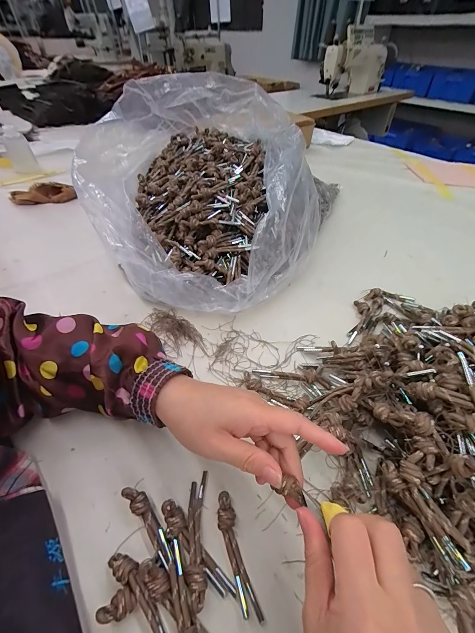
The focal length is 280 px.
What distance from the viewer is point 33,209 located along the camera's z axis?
70.2 centimetres

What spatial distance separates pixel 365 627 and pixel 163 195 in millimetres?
571

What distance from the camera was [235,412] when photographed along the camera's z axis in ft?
0.687

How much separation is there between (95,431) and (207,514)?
149 mm

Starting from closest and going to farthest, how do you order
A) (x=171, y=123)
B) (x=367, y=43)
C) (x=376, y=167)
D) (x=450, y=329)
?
(x=450, y=329) < (x=171, y=123) < (x=376, y=167) < (x=367, y=43)

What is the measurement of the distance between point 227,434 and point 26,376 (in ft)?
0.674

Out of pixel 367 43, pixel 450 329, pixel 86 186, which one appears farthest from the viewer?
pixel 367 43

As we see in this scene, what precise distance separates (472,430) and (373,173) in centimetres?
80.5

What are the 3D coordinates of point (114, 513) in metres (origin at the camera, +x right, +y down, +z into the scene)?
(-0.113, 0.180, 0.258)

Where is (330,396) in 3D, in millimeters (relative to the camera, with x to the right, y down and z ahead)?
(103, 89, 313)

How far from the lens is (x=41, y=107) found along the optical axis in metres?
1.351

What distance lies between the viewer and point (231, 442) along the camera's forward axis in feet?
0.695

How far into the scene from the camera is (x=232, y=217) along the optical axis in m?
0.454

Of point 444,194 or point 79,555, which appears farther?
point 444,194

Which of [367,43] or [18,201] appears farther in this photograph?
[367,43]

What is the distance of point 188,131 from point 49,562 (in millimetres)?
812

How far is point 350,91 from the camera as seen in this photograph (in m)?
1.767

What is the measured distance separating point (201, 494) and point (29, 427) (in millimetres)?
198

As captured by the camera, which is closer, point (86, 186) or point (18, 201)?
point (86, 186)

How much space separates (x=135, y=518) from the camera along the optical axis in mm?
254

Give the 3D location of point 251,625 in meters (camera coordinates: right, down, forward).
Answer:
(0.011, 0.231, 0.211)

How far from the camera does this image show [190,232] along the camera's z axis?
0.453m

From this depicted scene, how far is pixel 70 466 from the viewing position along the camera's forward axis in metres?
0.284
